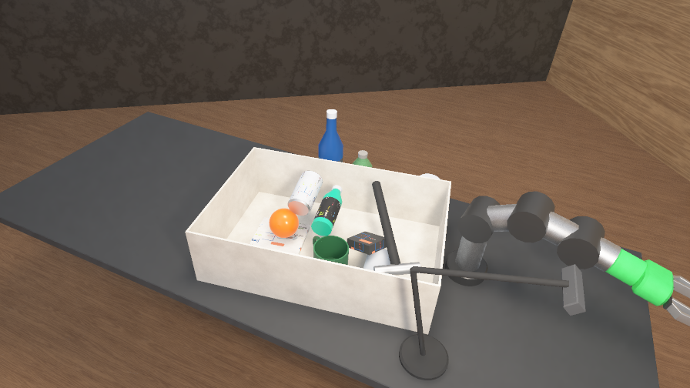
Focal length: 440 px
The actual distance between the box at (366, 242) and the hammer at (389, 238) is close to 6cm.
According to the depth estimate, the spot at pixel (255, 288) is 110cm from the camera.
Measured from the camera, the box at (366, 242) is 112cm away.
